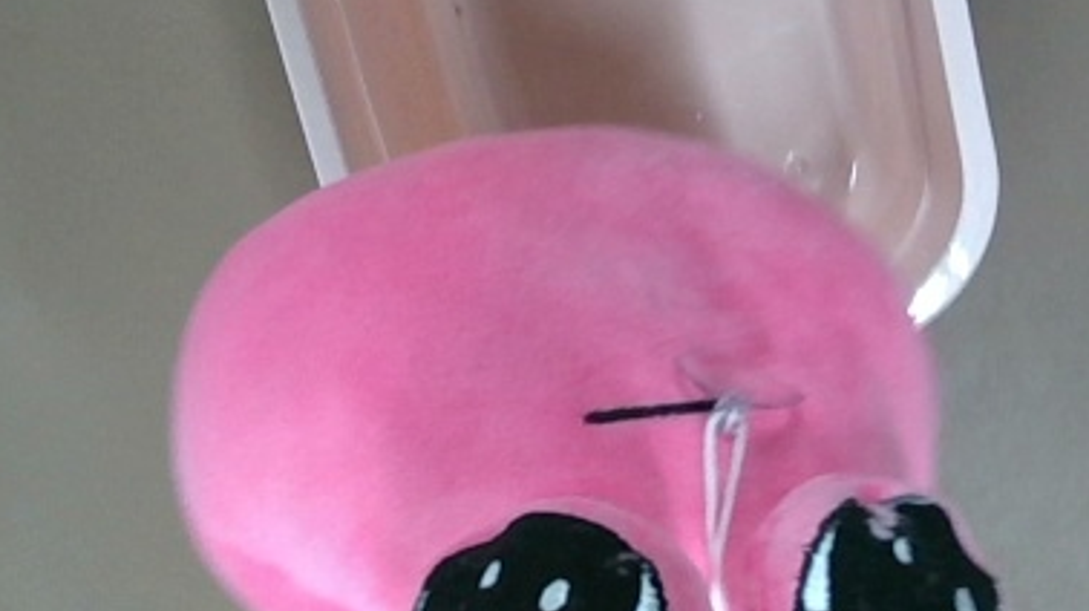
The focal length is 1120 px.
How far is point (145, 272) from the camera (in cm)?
55.8
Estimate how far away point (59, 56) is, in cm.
53.9
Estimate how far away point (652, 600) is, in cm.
16.6
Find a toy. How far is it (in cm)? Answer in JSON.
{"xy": [563, 404], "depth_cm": 20.6}
